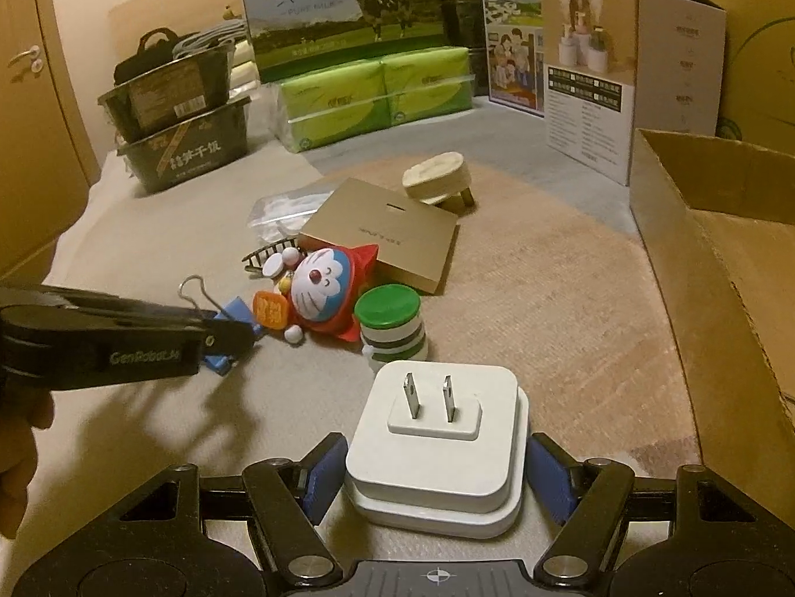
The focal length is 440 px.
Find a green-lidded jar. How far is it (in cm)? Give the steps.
Location: (385, 311)
Edges: (361, 331), (421, 319)
Span in pixels = sqrt((421 - 361)^2 + (331 - 319)^2) = 61 px
Physical span ≈ 2.7 cm
Distance from the camera = focal length * physical span / span in pixels = 440 * 2.7 / 61 = 19.5 cm
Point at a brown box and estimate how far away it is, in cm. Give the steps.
Location: (410, 232)
Edges: (319, 208), (448, 256)
Span in pixels = sqrt((448 - 319)^2 + (256 - 208)^2) = 138 px
Physical span ≈ 8.6 cm
Distance from the camera = focal length * physical span / span in pixels = 440 * 8.6 / 138 = 27.4 cm
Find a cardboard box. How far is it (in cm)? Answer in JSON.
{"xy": [633, 56], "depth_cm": 26.1}
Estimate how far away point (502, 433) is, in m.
0.123
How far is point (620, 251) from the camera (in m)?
0.265
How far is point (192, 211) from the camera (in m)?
0.398
